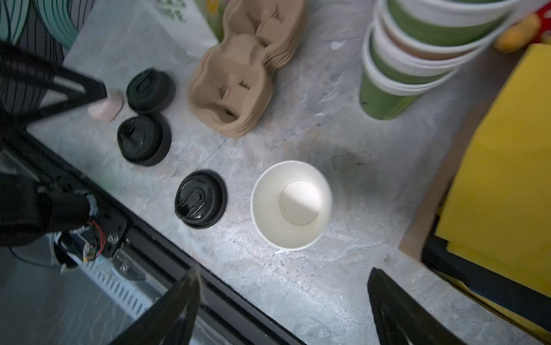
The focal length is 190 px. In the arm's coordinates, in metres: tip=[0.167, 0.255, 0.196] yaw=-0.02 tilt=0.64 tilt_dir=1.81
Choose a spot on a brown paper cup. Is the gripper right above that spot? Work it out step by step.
Brown paper cup: at (290, 205)
Spot straight below the gripper: (306, 227)
Offset right in the image ≈ -0.023 m
Offset up in the image ≈ 0.029 m
Image right, in the arm's axes = (cos(yaw), sin(yaw)) = (cos(-0.02), sin(-0.02)) = (1.000, -0.020)
Image up, in the arm's axes = (-sin(yaw), cos(yaw)) = (0.020, 1.000)
Move = offset right × image right + offset up × image up = -0.023 × (1.000, -0.020) + 0.029 × (0.020, 1.000) = (-0.022, 0.029) m
Goal = tip + move = (0.167, 0.255) + (-0.022, 0.029) = (0.145, 0.284) m
Distance to move = √((-0.022)² + 0.029²) = 0.036 m
Lined up (within 0.02 m)? 0.036 ≥ 0.02, so no
